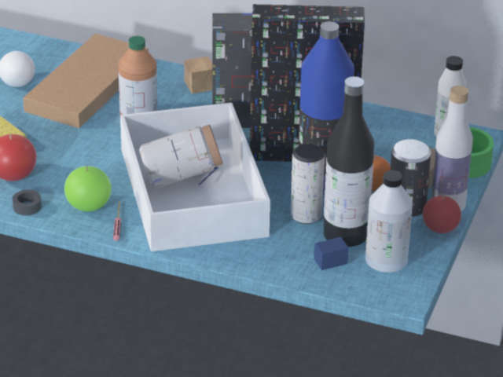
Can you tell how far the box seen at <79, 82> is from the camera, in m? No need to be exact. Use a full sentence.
In camera coordinates, the box seen at <79, 82> has a depth of 3.3 metres.

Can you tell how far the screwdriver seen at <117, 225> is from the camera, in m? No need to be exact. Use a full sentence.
In camera coordinates, the screwdriver seen at <117, 225> has a depth of 3.0 metres.

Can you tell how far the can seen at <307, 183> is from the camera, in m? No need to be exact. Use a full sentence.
In camera coordinates, the can seen at <307, 183> has a depth of 3.0 metres.

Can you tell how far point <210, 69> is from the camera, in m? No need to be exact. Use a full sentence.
In camera coordinates, point <210, 69> has a depth of 3.3 metres.

